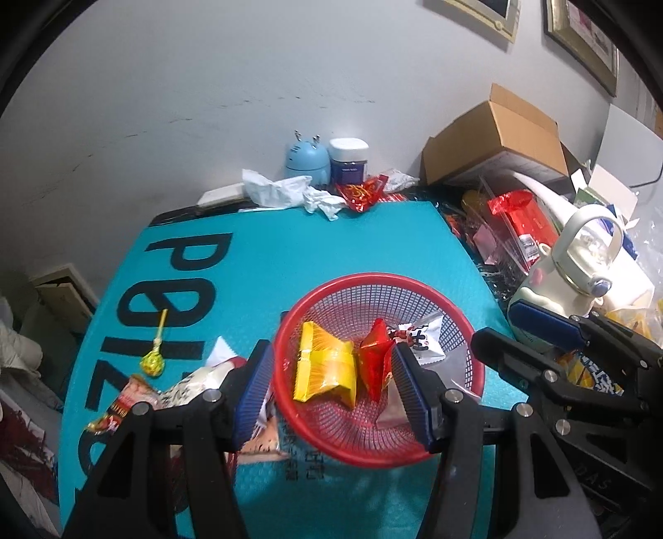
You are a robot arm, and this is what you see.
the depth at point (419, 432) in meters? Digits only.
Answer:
0.070
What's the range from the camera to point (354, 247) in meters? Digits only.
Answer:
0.362
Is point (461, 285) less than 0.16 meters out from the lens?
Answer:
No
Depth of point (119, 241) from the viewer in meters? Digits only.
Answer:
0.498
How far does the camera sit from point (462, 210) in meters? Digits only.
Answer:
0.443
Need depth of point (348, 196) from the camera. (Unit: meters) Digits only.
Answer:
0.415
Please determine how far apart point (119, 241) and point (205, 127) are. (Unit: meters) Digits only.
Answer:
0.392
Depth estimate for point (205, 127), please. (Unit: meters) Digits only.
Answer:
0.377
